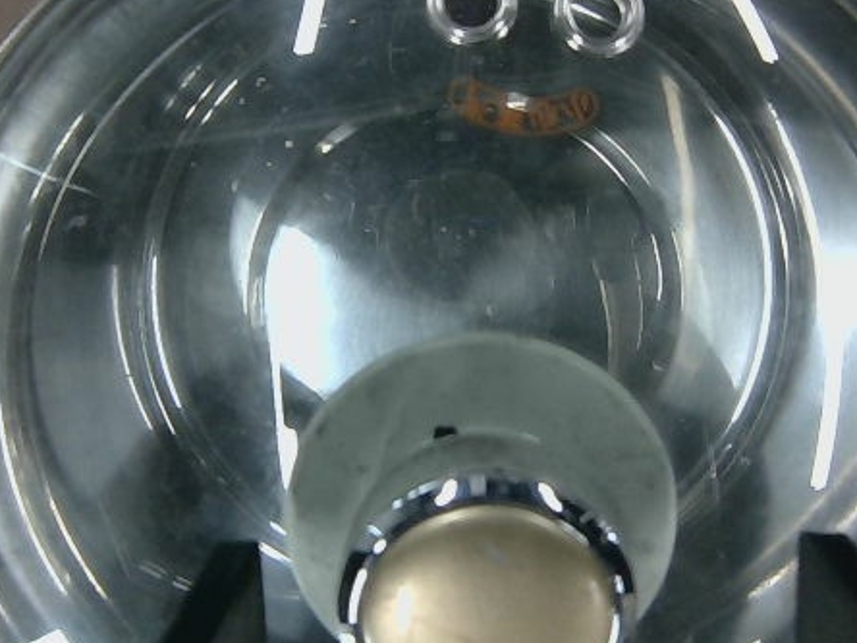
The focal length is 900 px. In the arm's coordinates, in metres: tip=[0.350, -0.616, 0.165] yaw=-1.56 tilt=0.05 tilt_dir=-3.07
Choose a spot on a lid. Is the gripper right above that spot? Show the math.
Lid: pixel (421, 80)
Going straight down, the gripper lands at: (523, 556)
Gap right in the image ≈ -0.020 m
Gap up in the image ≈ 0.085 m
Image right, in the arm's axes = (cos(yaw), sin(yaw)) = (cos(-1.56), sin(-1.56)) = (0.011, -1.000)
Image up, in the arm's axes = (-sin(yaw), cos(yaw)) = (1.000, 0.011)
Move = gap right × image right + gap up × image up = -0.020 × (0.011, -1.000) + 0.085 × (1.000, 0.011) = (0.085, 0.021) m
Target = tip + move = (0.350, -0.616) + (0.085, 0.021) = (0.435, -0.595) m
Length of the move = √(0.085² + 0.021²) = 0.088 m
Lined up (within 0.02 m)? 0.088 ≥ 0.02, so no
